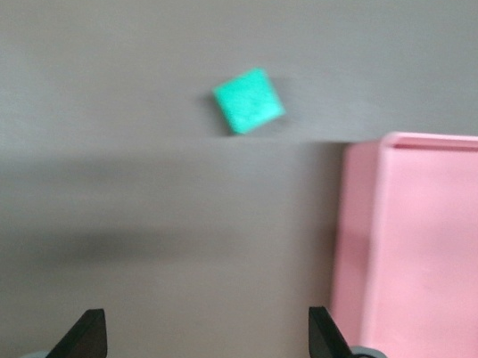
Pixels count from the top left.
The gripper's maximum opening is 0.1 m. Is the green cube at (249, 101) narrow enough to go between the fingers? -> Yes
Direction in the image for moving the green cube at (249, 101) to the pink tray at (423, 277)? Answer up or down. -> Down
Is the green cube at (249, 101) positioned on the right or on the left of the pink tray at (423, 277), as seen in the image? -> Left
